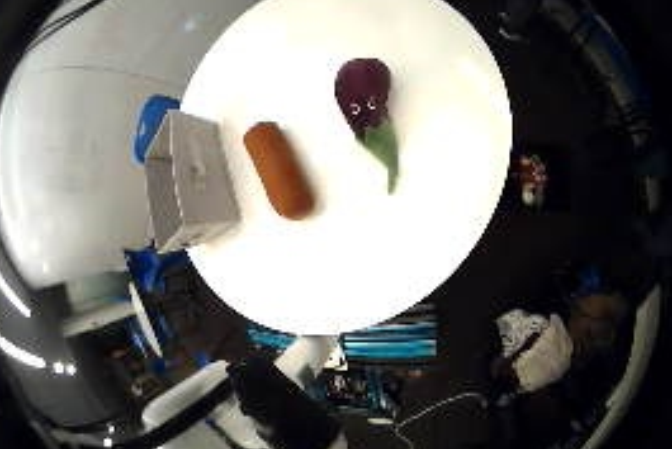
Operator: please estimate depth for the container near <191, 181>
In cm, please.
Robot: The z-distance from the camera to the container near <191, 181> is 36.9 centimetres.
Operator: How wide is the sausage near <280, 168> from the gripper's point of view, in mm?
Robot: The breadth of the sausage near <280, 168> is about 73 millimetres.
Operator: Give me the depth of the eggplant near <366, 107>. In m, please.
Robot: The estimated depth of the eggplant near <366, 107> from the camera is 0.246 metres.
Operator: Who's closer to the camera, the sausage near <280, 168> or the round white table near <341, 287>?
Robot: Checking the sausage near <280, 168> against the round white table near <341, 287>, the one with less depth is the sausage.
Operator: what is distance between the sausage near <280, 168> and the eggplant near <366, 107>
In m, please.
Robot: The 3D distance between the sausage near <280, 168> and the eggplant near <366, 107> comes to 0.171 metres.
